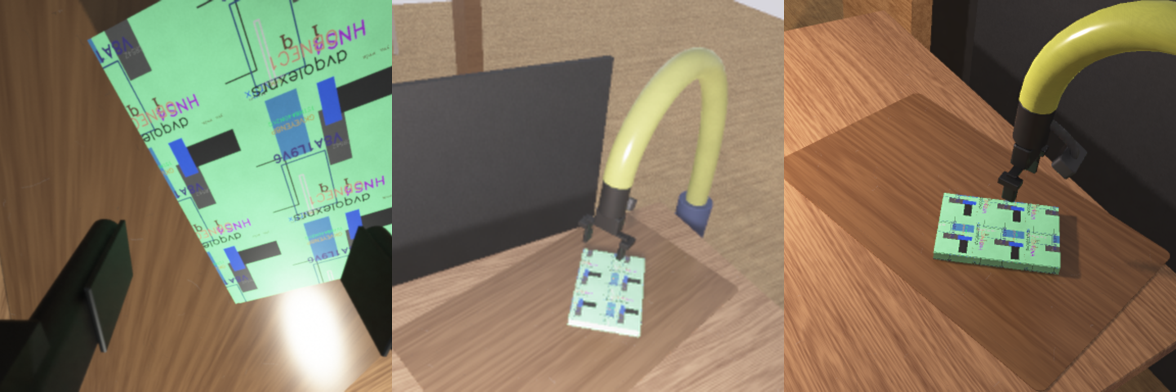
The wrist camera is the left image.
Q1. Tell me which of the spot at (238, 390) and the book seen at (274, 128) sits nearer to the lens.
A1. the book seen at (274, 128)

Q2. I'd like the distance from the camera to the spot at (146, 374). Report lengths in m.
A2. ~0.318 m

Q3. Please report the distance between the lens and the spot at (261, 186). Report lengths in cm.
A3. ~16.5 cm

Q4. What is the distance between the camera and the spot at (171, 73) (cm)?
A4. ~13.8 cm

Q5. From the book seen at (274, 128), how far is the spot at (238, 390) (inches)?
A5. ~12.5 in

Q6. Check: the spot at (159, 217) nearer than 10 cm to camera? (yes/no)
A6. no

